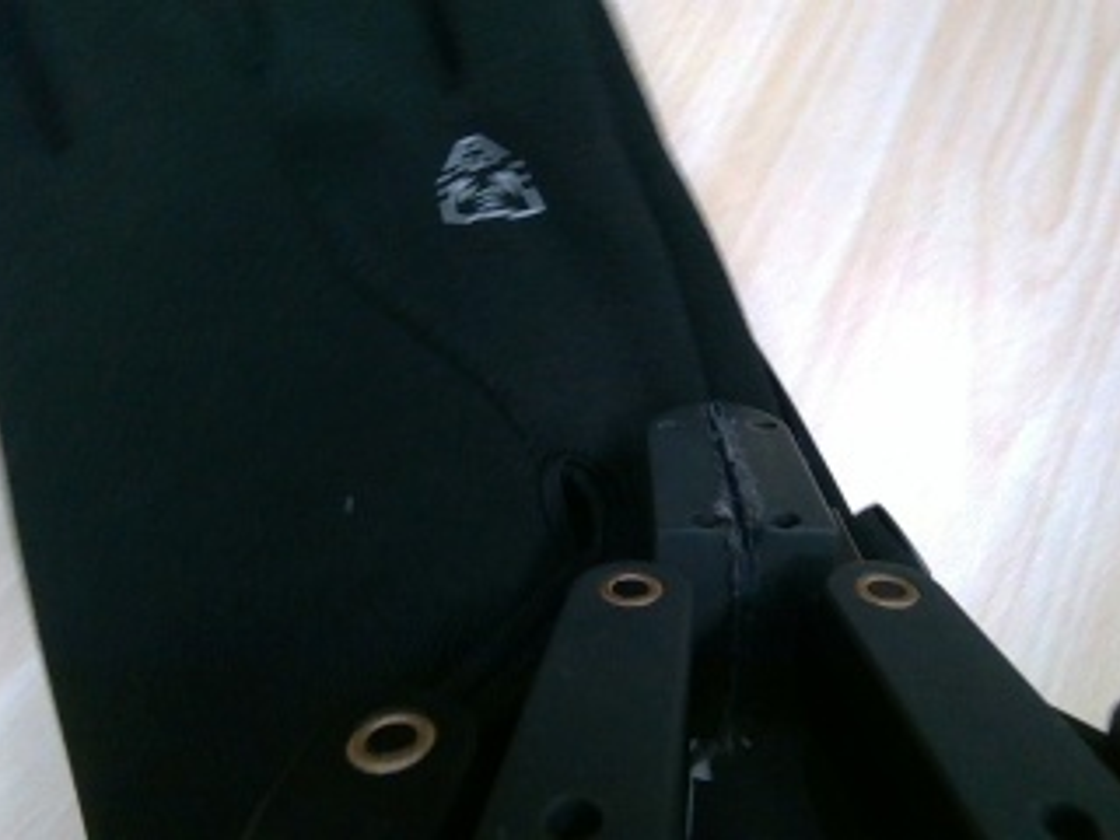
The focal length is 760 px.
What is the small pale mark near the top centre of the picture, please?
A printed logo
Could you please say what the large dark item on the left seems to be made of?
It seems to be made of fabric.
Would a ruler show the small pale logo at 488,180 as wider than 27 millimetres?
no
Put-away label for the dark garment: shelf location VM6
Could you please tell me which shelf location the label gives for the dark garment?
VM6
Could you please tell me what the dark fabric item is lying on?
It is lying on a light surface with a wood-grain pattern.
